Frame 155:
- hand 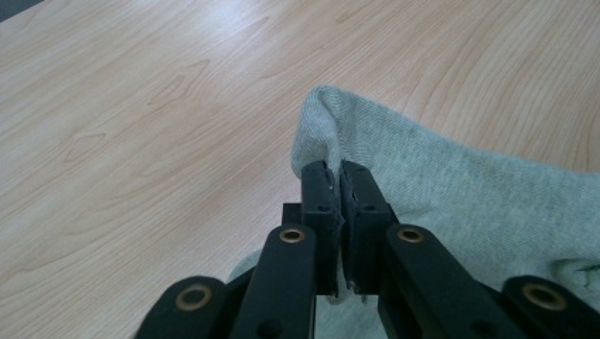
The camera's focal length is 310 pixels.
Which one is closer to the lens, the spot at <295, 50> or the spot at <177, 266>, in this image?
The spot at <177, 266>.
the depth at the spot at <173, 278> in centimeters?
Roughly 17.6 centimetres.
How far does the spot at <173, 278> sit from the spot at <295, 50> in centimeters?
Roughly 19.6 centimetres.
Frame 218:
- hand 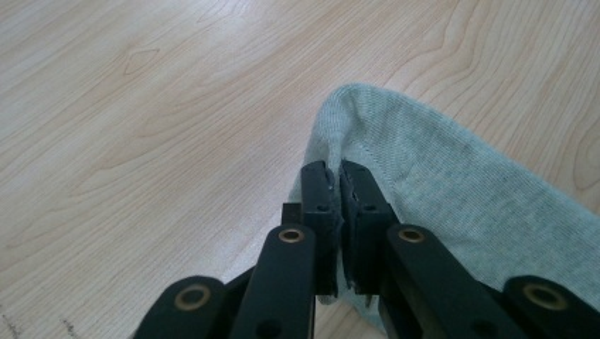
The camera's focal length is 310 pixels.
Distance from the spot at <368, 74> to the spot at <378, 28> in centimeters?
Roughly 4.4 centimetres.
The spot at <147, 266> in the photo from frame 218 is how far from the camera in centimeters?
Roughly 16.8 centimetres.
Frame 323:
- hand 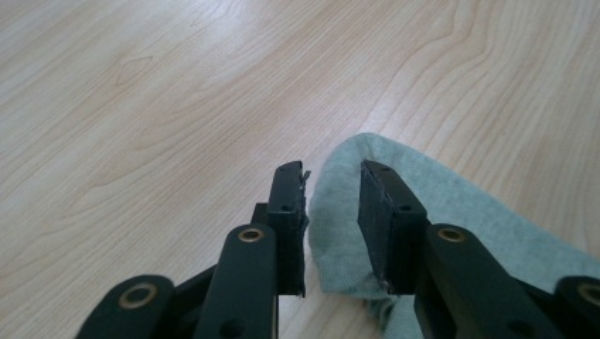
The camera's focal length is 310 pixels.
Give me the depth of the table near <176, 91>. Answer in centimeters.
Roughly 20.2 centimetres.
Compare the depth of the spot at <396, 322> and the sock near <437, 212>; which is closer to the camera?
The spot at <396, 322>.
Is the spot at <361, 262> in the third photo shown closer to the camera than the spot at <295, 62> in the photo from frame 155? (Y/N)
Y.
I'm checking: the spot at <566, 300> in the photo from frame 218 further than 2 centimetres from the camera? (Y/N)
Y.
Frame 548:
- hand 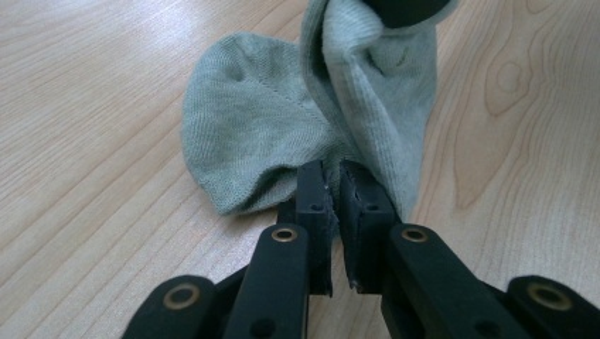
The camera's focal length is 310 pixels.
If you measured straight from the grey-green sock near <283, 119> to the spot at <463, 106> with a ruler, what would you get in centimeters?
Roughly 9.4 centimetres.
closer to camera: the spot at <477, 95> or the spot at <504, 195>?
The spot at <504, 195>.
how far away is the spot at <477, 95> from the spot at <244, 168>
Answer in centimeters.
Roughly 12.6 centimetres.
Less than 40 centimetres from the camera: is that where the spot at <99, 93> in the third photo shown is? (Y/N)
Y.
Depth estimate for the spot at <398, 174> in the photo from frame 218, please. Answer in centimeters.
Roughly 14.4 centimetres.
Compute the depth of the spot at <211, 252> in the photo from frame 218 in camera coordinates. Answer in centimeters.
Roughly 17.0 centimetres.
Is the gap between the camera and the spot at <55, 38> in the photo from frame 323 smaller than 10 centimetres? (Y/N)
N.
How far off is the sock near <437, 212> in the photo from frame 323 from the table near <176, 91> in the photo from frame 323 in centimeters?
Roughly 17.6 centimetres.
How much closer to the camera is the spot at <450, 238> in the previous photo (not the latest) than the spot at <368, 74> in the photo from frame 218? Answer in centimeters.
15.1 centimetres.
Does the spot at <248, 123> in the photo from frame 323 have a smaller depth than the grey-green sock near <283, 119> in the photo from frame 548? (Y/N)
N.
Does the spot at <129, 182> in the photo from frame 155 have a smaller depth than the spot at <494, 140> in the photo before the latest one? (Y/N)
N.
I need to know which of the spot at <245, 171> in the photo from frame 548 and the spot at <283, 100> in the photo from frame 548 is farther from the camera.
The spot at <283, 100> in the photo from frame 548.
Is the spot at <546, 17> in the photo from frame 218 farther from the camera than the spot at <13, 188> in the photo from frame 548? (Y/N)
Y.
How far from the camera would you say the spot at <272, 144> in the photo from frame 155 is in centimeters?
Roughly 21.6 centimetres.
